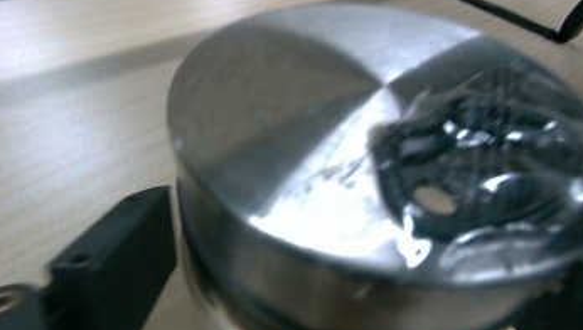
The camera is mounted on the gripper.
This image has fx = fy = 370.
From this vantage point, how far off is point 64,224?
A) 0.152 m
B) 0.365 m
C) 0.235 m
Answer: A
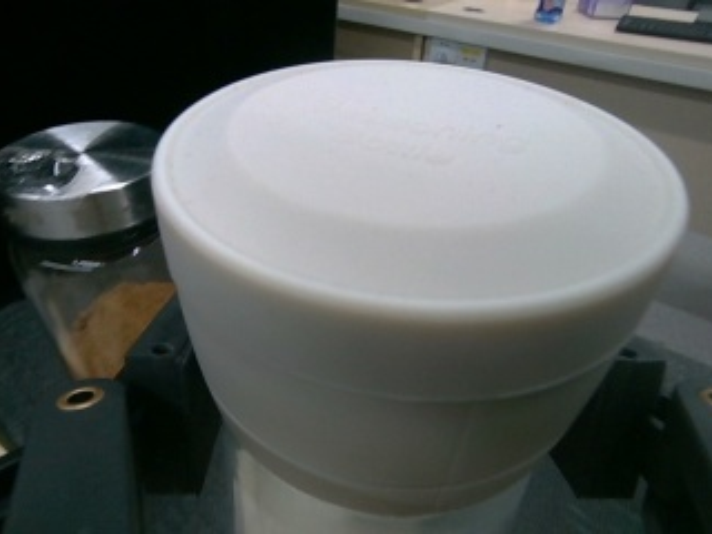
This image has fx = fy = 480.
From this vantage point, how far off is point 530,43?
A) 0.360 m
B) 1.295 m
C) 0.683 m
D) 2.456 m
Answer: B
